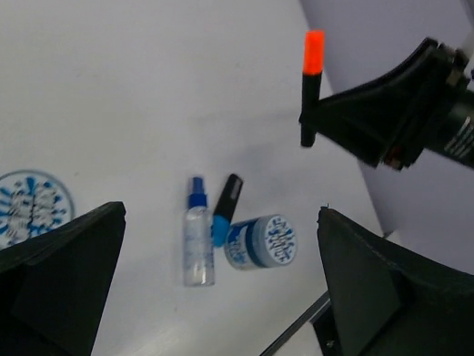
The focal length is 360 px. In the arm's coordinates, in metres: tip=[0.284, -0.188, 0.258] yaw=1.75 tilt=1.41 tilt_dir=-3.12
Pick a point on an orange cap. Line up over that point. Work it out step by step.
Orange cap: pixel (315, 37)
Spot straight below the gripper: (31, 280)
Offset right in the image ≈ 0.103 m
Offset up in the image ≈ 0.183 m
Image right, in the arm's axes = (cos(yaw), sin(yaw)) = (cos(1.75), sin(1.75)) = (-0.178, 0.984)
Image up, in the arm's axes = (-sin(yaw), cos(yaw)) = (-0.984, -0.178)
Move = offset right × image right + offset up × image up = 0.103 × (-0.178, 0.984) + 0.183 × (-0.984, -0.178) = (-0.198, 0.069) m
Goal = tip + move = (0.284, -0.188) + (-0.198, 0.069) = (0.086, -0.119) m
Length of the move = √((-0.198)² + 0.069²) = 0.210 m
Lined up to begin with (within 0.02 m)? 0.210 ≥ 0.02, so no
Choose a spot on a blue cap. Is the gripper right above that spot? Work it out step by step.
Blue cap: pixel (197, 198)
Spot straight below the gripper: (31, 280)
Offset right in the image ≈ 0.148 m
Offset up in the image ≈ 0.112 m
Image right, in the arm's axes = (cos(yaw), sin(yaw)) = (cos(1.75), sin(1.75)) = (-0.178, 0.984)
Image up, in the arm's axes = (-sin(yaw), cos(yaw)) = (-0.984, -0.178)
Move = offset right × image right + offset up × image up = 0.148 × (-0.178, 0.984) + 0.112 × (-0.984, -0.178) = (-0.137, 0.126) m
Goal = tip + move = (0.284, -0.188) + (-0.137, 0.126) = (0.147, -0.062) m
Length of the move = √((-0.137)² + 0.126²) = 0.186 m
Lined up (within 0.02 m)? 0.186 ≥ 0.02, so no
